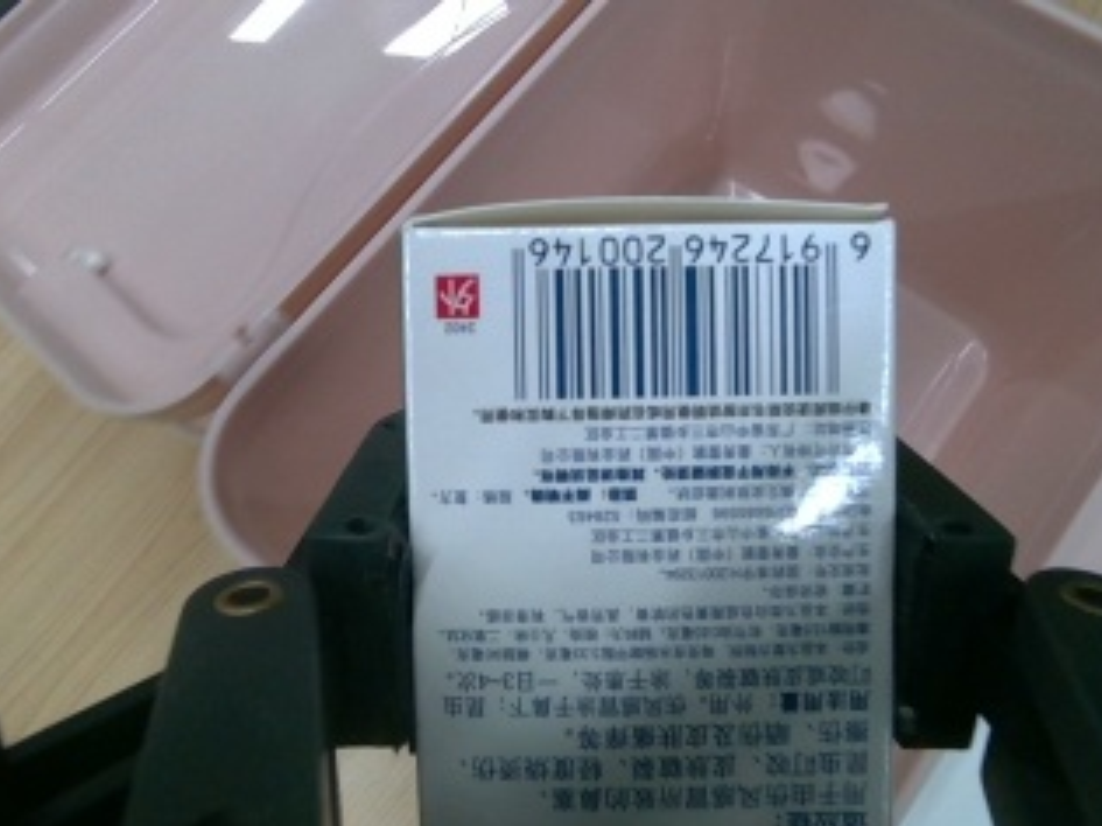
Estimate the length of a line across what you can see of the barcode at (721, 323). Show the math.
Real size ≈ 3.4 cm
Edge pixels: (515, 325), (837, 322)
Size in pixels = √((837 − 515)² + (325 − 322)²) = 322 px
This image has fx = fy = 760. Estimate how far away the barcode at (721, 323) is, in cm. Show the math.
Depth = focal length × real size ÷ size in pixels = 760 × 3.4 ÷ 322 = 8.0 cm
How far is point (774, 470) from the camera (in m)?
0.080
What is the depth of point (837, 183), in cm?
28.0
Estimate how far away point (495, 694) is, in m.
0.081
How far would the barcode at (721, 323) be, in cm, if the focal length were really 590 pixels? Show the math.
Depth = focal length × real size ÷ size in pixels = 590 × 3.4 ÷ 322 = 6.2 cm
